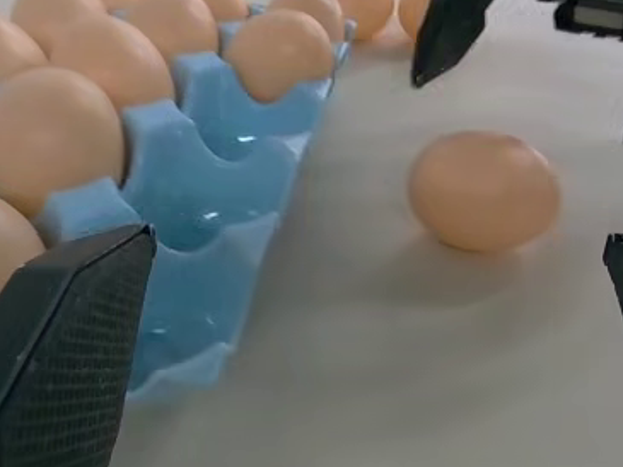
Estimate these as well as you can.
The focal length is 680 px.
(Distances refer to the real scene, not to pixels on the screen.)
Between the spot at (2,171) and the spot at (53,125), the distance is 0.7 inches.
The distance between the lens and the spot at (2,171) is 7.1 inches.
Between the spot at (87,411) and the spot at (420,341), the nearer to the camera turns out to be the spot at (87,411).
The camera sees the spot at (171,217) at a depth of 7.6 inches.
The range from the camera to the spot at (169,317) is 6.4 inches.
